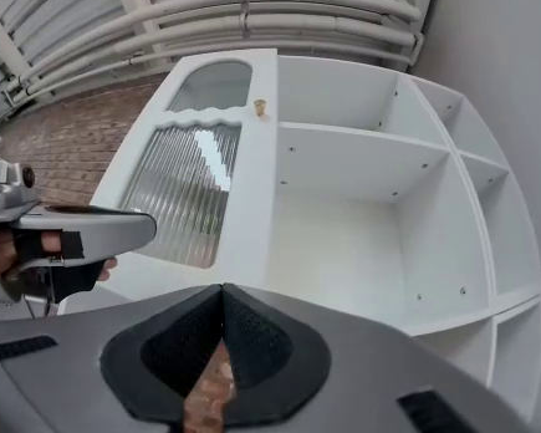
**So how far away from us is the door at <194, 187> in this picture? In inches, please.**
10 in

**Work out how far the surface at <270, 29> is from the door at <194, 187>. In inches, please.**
43 in

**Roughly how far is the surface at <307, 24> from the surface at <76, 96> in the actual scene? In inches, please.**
77 in

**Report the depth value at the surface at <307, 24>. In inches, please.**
28 in

